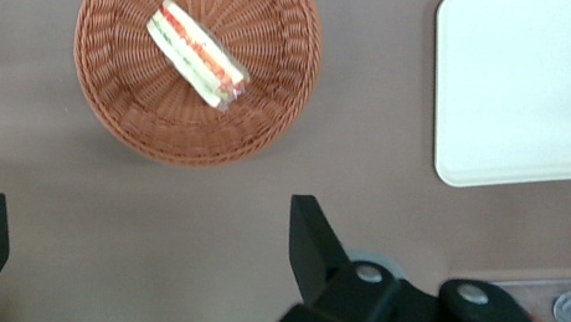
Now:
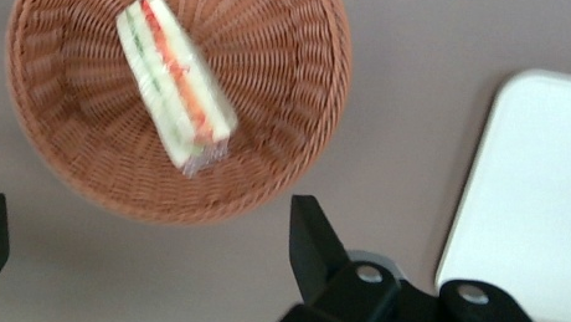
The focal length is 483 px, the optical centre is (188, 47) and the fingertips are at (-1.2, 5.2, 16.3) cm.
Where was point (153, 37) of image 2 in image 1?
[175, 30]
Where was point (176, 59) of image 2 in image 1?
[195, 39]
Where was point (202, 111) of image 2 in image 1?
[221, 67]
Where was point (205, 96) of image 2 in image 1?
[221, 57]
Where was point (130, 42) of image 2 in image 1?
[161, 38]
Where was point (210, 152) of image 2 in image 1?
[233, 92]
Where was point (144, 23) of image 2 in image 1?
[167, 23]
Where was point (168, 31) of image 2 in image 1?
[185, 23]
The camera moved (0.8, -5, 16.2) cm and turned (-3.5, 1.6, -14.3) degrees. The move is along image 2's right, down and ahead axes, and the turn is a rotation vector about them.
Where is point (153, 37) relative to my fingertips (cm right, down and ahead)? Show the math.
Same point in image 1: (175, 30)
Lens distortion: small
Corrected for the turn = (175, 30) rotated by (3.5, -1.6, 14.3) degrees = (170, -4)
Shift in y = -4 − 37 = -41 px
Pixels from centre = -4 − 47 = -51 px
Depth = (focal length × move down − pixels from centre × move ahead) / shift = (483 × (-5) − (-51) × 16.2) / (-41) = (-2415 − (-826.2)) / (-41) = -1588.8 / (-41) = 38.8 cm
Right of the camera = (x − centre x) × depth / focal length = (153 − 188) × 38.8 / 483 = -2.8 cm
Down from the camera = (y − centre y) × depth / focal length = (37 − 47) × 38.8 / 483 = -0.8 cm
From the fingertips = (right, down, depth) − fingertips = (-2.8, -0.8, 38.8) − (-1.2, 5.2, 16.3) = (-1.6, -6.0, 22.5) cm
Between the fingers? no
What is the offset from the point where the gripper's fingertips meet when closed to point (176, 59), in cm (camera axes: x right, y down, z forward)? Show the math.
Same point in image 1: (195, 39)
Lens distortion: small
Corrected for the turn = (195, 39) rotated by (3.5, -1.6, 14.3) degrees = (187, 10)
Shift in y = 10 − 59 = -49 px
Pixels from centre = 10 − 47 = -37 px
Depth = (focal length × move down − pixels from centre × move ahead) / shift = (483 × (-5) − (-37) × 16.2) / (-49) = (-2415 − (-599.4)) / (-49) = -1815.6 / (-49) = 37.1 cm
Right of the camera = (x − centre x) × depth / focal length = (176 − 188) × 37.1 / 483 = -0.9 cm
Down from the camera = (y − centre y) × depth / focal length = (59 − 47) × 37.1 / 483 = 0.9 cm
From the fingertips = (right, down, depth) − fingertips = (-0.9, 0.9, 37.1) − (-1.2, 5.2, 16.3) = (0.3, -4.3, 20.8) cm
Between the fingers? no
